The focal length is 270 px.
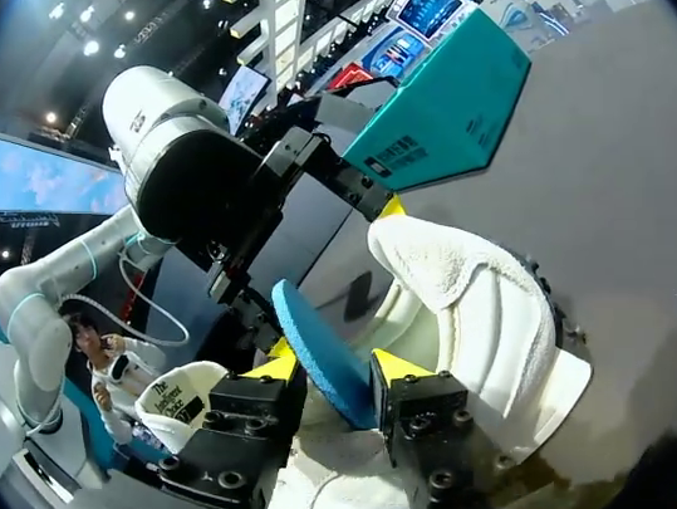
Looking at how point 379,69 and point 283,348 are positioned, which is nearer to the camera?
point 283,348

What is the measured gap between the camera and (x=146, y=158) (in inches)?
3.92

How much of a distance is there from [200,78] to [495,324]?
7165 mm

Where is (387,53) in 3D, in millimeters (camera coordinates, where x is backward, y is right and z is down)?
(-5559, 1304, -5370)

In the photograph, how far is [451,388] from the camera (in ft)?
0.227

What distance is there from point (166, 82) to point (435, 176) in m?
0.395

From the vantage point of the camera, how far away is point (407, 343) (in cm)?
13.1

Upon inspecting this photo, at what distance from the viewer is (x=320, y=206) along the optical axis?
2.527 meters

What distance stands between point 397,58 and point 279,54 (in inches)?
125.68

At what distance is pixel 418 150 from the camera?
36.2 centimetres

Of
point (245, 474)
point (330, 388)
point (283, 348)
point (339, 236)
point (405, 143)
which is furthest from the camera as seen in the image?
point (339, 236)

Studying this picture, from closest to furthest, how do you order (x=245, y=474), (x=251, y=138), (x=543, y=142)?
(x=245, y=474) → (x=543, y=142) → (x=251, y=138)

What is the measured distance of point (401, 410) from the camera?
69 millimetres

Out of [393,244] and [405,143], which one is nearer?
[393,244]

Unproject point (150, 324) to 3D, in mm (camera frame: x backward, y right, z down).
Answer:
(-2297, -2045, 761)

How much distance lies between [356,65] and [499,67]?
7.276m

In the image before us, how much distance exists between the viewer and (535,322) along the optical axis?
0.250ft

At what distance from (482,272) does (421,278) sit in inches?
0.92

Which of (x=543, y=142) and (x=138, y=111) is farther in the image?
(x=543, y=142)

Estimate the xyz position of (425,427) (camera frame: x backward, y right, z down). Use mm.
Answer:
(-62, 25, 49)

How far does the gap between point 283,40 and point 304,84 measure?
154.3 centimetres

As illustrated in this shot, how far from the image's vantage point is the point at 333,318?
1.457 ft

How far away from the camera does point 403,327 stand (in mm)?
132
